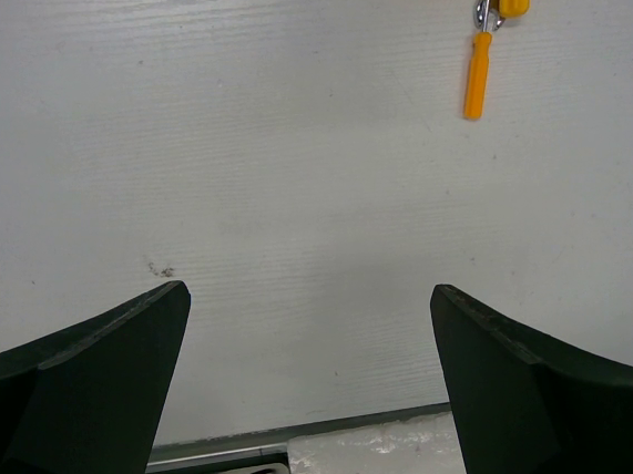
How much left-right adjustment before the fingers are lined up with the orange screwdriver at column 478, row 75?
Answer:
10.0 centimetres to the right
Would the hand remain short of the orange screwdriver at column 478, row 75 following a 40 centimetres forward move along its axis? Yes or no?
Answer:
no
